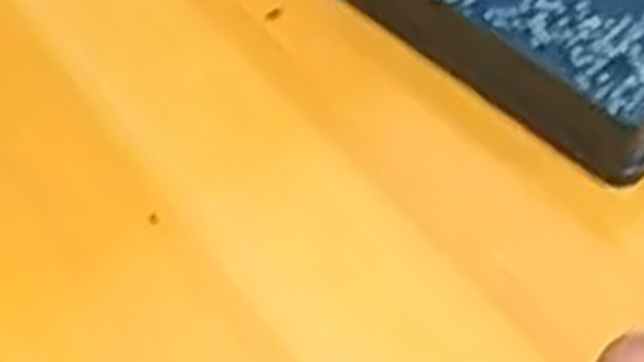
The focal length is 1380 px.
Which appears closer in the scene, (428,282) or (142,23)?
(428,282)

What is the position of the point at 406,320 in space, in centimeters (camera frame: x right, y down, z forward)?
(2.6, 4.2, 42.6)

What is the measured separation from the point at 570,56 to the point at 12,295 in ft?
0.667

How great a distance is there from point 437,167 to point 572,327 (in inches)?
2.82

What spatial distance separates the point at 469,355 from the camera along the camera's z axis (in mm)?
416

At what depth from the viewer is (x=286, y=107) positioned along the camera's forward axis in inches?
18.69

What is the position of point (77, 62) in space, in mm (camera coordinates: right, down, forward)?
(-88, -43, 496)

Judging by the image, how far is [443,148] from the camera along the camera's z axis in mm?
463

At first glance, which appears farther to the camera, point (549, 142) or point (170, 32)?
point (170, 32)

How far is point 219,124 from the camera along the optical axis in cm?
47.3

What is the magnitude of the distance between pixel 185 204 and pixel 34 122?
2.61 inches

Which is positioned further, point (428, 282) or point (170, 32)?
point (170, 32)

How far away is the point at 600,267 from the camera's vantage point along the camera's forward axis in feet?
1.421

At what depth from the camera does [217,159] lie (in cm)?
46.5

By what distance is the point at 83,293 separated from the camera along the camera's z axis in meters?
0.439

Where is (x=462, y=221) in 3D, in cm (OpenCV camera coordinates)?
(4.5, 1.3, 44.7)

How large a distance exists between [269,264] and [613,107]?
12.5cm

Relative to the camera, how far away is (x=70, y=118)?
0.481 meters

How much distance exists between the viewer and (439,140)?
464 millimetres

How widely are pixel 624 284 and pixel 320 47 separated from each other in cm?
13.7

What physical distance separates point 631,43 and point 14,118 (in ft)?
0.706
